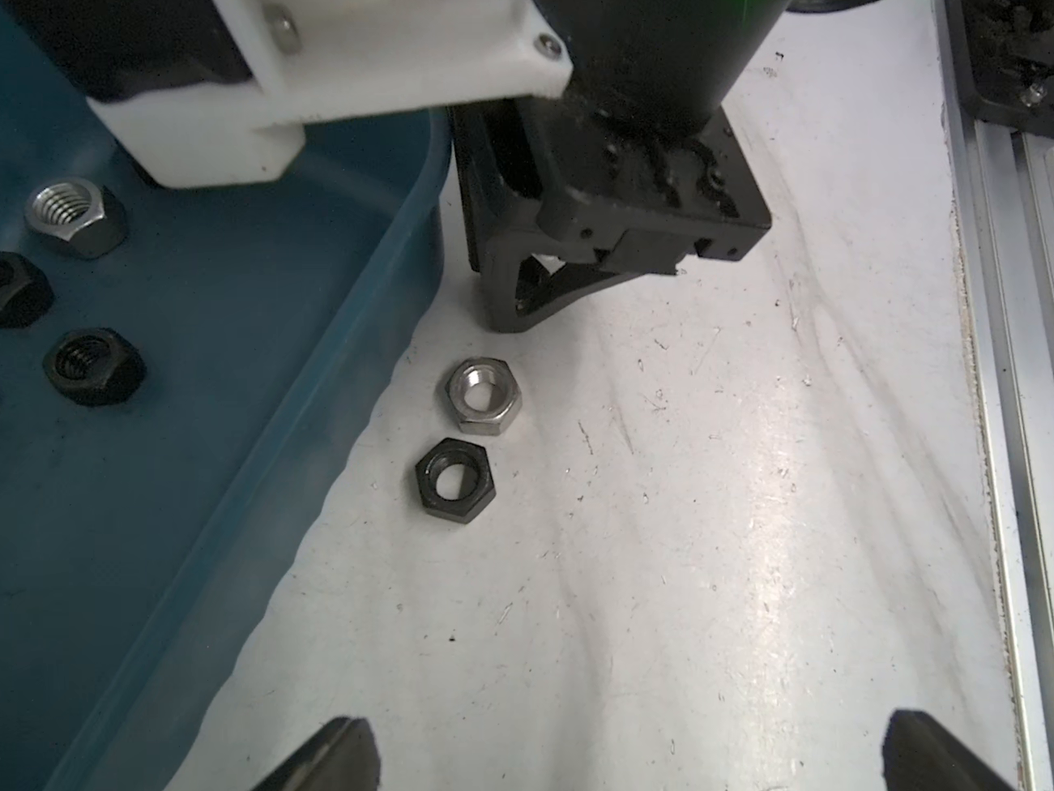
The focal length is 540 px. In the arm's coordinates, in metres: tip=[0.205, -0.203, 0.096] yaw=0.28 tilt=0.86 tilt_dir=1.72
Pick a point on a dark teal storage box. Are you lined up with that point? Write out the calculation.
Dark teal storage box: at (6, 716)
Going straight down, the gripper lands at: (566, 700)
Error right in the image ≈ -0.150 m
Error up in the image ≈ -0.002 m
Image right, in the arm's axes = (cos(yaw), sin(yaw)) = (cos(0.28), sin(0.28)) = (0.961, 0.276)
Image up, in the arm's axes = (-sin(yaw), cos(yaw)) = (-0.276, 0.961)
Move = error right · image right + error up · image up = -0.150 · (0.961, 0.276) + (-0.002) · (-0.276, 0.961) = (-0.144, -0.043) m
Target = tip + move = (0.205, -0.203) + (-0.144, -0.043) = (0.061, -0.246) m
Distance to move = √((-0.144)² + (-0.043)²) = 0.150 m
Lined up (within 0.02 m)? 0.150 ≥ 0.02, so no
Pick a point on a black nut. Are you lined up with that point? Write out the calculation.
Black nut: at (454, 452)
Going straight down, the gripper lands at: (566, 700)
Error right in the image ≈ -0.040 m
Error up in the image ≈ 0.071 m
Image right, in the arm's axes = (cos(yaw), sin(yaw)) = (cos(0.28), sin(0.28)) = (0.961, 0.276)
Image up, in the arm's axes = (-sin(yaw), cos(yaw)) = (-0.276, 0.961)
Move = error right · image right + error up · image up = -0.040 · (0.961, 0.276) + 0.071 · (-0.276, 0.961) = (-0.058, 0.057) m
Target = tip + move = (0.205, -0.203) + (-0.058, 0.057) = (0.147, -0.146) m
Distance to move = √((-0.058)² + 0.057²) = 0.081 m
Lined up (within 0.02 m)? 0.081 ≥ 0.02, so no
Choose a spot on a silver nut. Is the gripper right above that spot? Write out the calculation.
Silver nut: at (487, 418)
Going straight down, the gripper lands at: (566, 700)
Error right in the image ≈ -0.030 m
Error up in the image ≈ 0.084 m
Image right, in the arm's axes = (cos(yaw), sin(yaw)) = (cos(0.28), sin(0.28)) = (0.961, 0.276)
Image up, in the arm's axes = (-sin(yaw), cos(yaw)) = (-0.276, 0.961)
Move = error right · image right + error up · image up = -0.030 · (0.961, 0.276) + 0.084 · (-0.276, 0.961) = (-0.052, 0.072) m
Target = tip + move = (0.205, -0.203) + (-0.052, 0.072) = (0.153, -0.131) m
Distance to move = √((-0.052)² + 0.072²) = 0.089 m
Lined up (within 0.02 m)? 0.089 ≥ 0.02, so no
